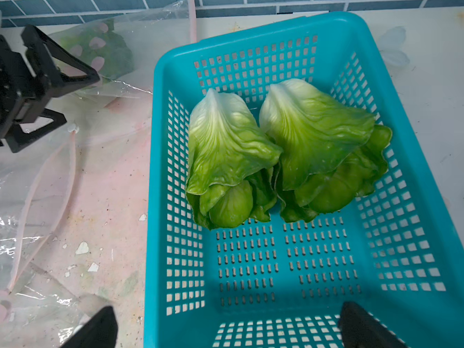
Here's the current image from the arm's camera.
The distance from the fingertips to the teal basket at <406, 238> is nine inches.
